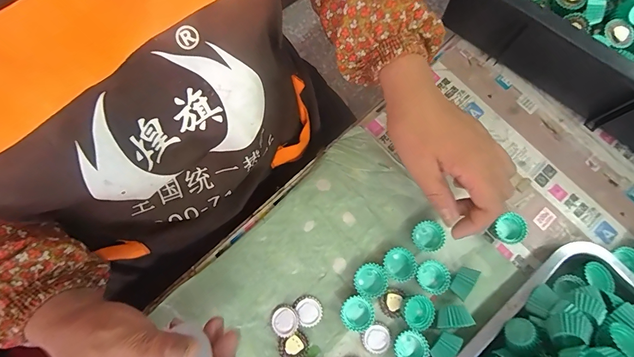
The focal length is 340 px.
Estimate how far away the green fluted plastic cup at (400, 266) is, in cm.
33.8
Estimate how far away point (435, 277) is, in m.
0.330
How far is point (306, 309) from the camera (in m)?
0.328
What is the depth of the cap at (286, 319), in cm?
32.7
